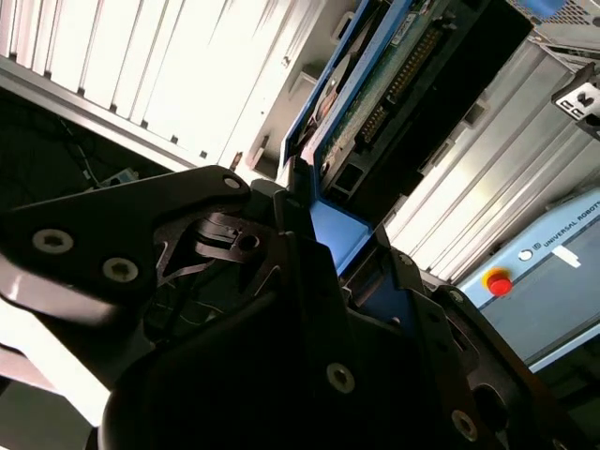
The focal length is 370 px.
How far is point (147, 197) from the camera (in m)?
0.09
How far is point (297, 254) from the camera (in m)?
0.09
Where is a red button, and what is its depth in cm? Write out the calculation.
Location: (499, 283)
Edge pixels: (488, 288), (510, 281)
Size in pixels = √((510 - 488)² + (288 - 281)²) = 23 px
True size ≈ 2.9 cm
Distance from the camera = focal length × true size / size in pixels = 370 × 2.9 / 23 = 46.7 cm
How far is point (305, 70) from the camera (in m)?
0.38
